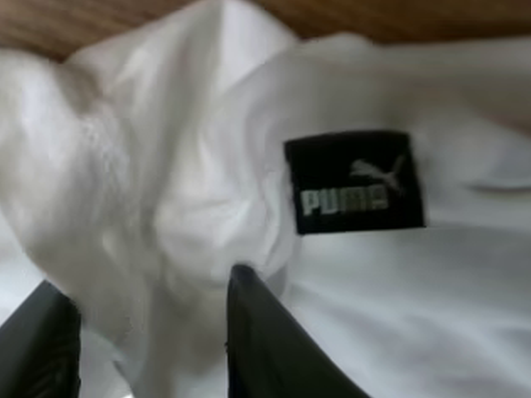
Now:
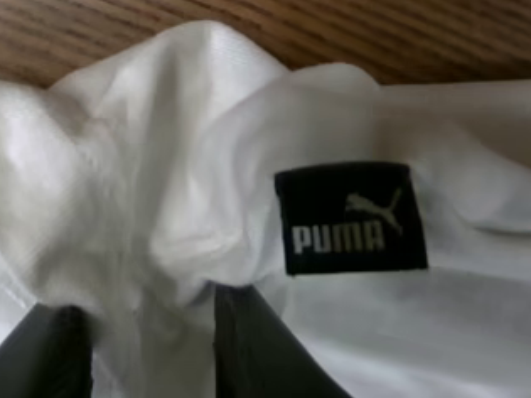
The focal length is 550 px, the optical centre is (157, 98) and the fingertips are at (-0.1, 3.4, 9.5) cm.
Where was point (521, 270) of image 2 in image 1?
[511, 221]
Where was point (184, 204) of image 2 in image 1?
[197, 171]
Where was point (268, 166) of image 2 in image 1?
[278, 134]
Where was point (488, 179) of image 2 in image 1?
[481, 143]
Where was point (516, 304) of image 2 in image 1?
[508, 251]
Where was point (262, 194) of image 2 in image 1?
[272, 161]
